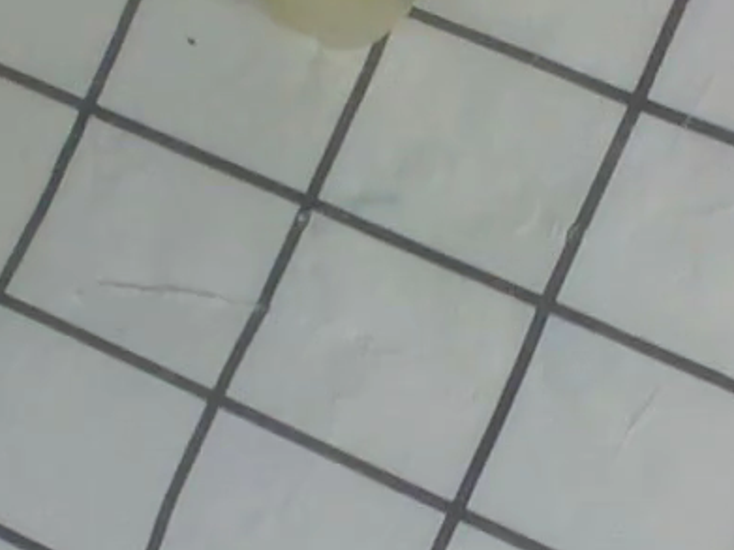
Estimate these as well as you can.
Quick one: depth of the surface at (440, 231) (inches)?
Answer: 12 inches
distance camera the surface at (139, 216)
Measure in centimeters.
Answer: 32 centimeters
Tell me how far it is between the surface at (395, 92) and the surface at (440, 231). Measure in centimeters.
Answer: 3 centimeters
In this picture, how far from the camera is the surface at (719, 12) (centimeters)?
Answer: 30 centimeters
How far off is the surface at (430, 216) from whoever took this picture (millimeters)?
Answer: 307 millimeters
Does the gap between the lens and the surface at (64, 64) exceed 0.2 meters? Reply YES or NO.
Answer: YES
